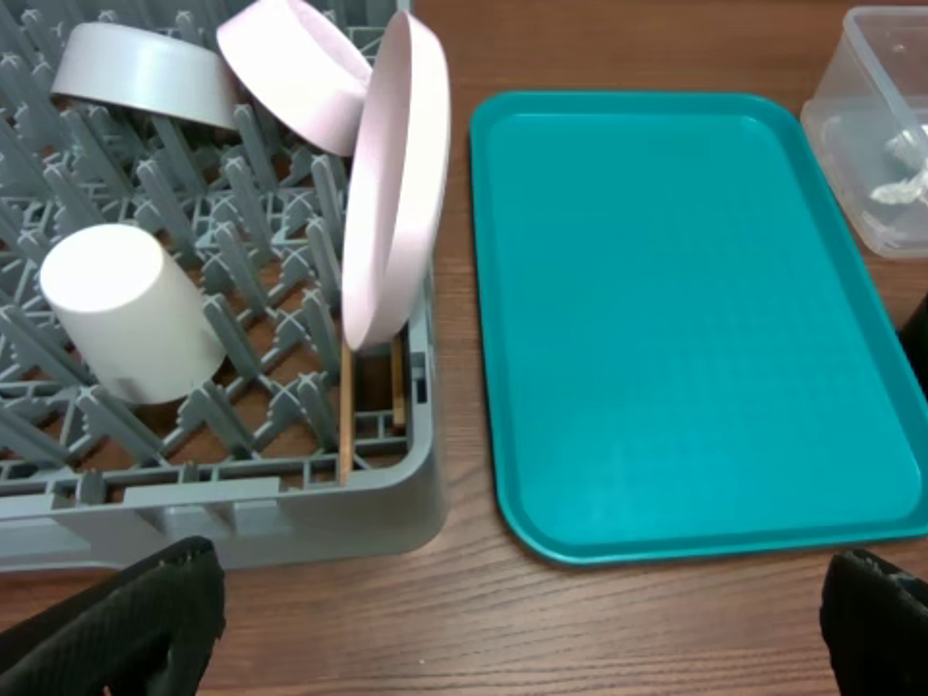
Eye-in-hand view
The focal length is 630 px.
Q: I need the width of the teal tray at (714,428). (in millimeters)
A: approx. 301 mm
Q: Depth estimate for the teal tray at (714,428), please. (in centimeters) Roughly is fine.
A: approx. 42 cm
